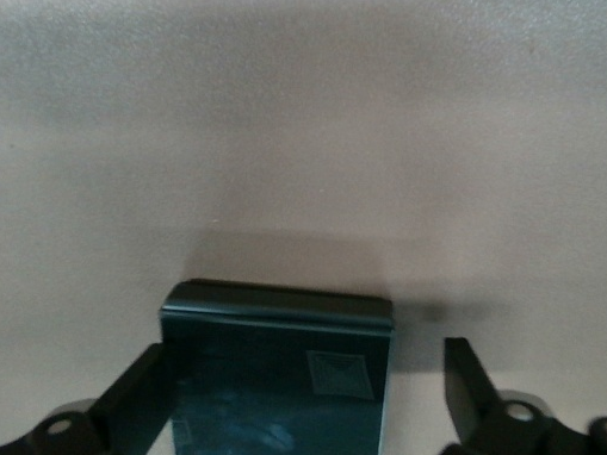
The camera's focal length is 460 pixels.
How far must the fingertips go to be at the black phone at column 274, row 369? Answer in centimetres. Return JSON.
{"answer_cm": 2.7}
